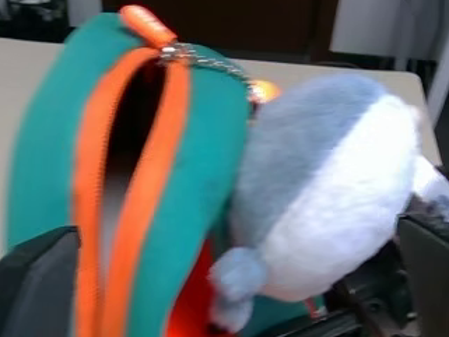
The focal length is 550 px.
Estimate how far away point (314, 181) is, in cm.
18.8
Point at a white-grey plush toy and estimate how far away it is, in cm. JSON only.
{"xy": [325, 182], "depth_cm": 18.8}
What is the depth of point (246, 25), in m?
2.305
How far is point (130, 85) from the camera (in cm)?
24.1
